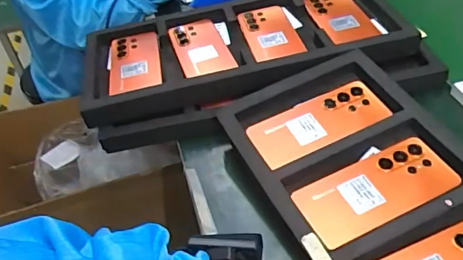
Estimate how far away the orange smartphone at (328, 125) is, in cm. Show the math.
Edge pixels: (257, 150), (376, 96)
Real size parallel to the image plane ≈ 16.1 cm
Apparent size = sqrt((376 - 257)^2 + (150 - 96)^2) = 131 px
Focal length ≈ 440 px
Depth = focal length * real size / apparent size = 440 * 16.1 / 131 = 54.1 cm
